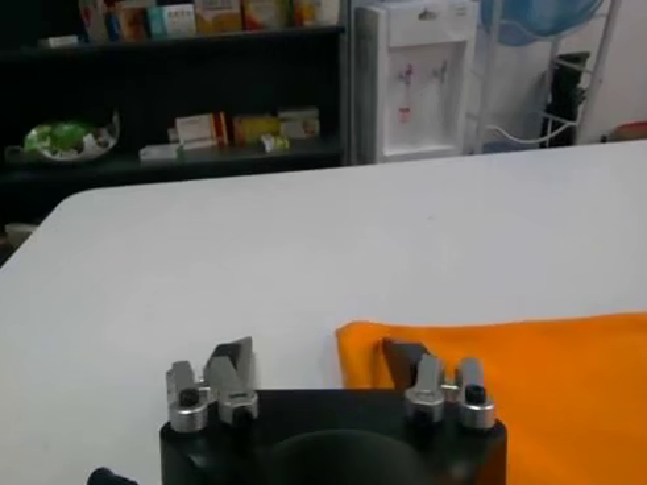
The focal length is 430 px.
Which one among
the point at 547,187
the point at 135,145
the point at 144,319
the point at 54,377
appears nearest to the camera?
the point at 54,377

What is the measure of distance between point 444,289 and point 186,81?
1.542 meters

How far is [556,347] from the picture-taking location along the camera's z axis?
227 mm

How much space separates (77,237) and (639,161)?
0.519m

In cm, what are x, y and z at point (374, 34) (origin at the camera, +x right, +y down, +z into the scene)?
(14.7, -60.3, 127.1)

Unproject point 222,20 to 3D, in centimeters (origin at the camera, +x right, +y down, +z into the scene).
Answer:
(-33.7, -73.2, 141.0)

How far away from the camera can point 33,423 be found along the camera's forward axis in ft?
0.647

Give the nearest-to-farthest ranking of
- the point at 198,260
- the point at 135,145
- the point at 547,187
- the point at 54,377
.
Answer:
the point at 54,377
the point at 198,260
the point at 547,187
the point at 135,145

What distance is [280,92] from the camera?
1.629 meters

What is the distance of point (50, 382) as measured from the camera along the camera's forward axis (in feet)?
0.717

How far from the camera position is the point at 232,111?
1.640 metres

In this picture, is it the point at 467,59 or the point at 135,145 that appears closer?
the point at 467,59

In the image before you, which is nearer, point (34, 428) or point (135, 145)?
point (34, 428)

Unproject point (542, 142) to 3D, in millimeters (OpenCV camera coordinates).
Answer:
(897, -409, 1833)

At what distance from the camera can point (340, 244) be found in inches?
12.77

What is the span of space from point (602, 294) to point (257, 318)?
8.07 inches

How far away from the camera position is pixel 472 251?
310mm

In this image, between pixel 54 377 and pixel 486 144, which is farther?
pixel 486 144

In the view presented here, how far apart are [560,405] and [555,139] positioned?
181.9 centimetres

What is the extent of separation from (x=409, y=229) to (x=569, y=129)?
1633 mm

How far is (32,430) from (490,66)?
1539 mm

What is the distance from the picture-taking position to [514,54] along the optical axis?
66.65 inches

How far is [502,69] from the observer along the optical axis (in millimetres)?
1717
